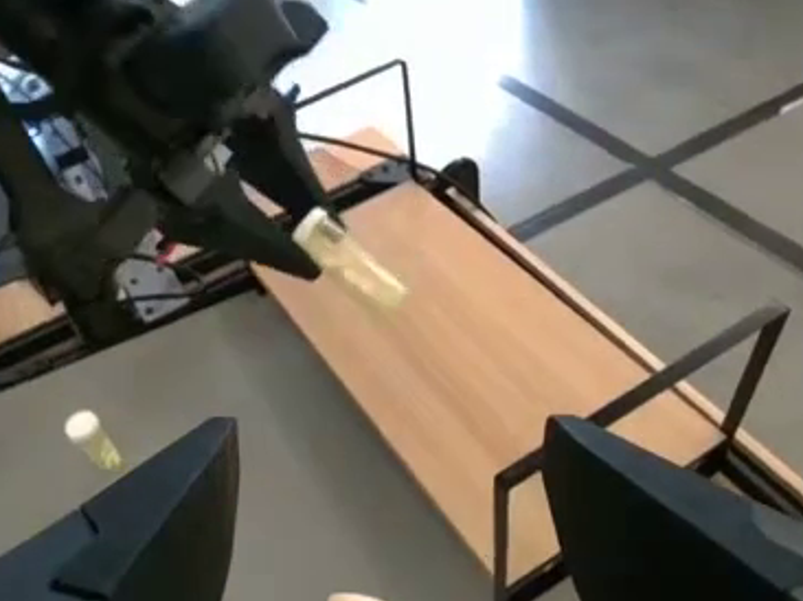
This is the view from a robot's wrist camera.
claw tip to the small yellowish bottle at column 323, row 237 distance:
25.9cm.
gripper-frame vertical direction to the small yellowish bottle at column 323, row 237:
Down.
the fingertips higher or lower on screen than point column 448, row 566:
Higher.
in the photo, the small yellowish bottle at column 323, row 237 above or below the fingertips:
Above.
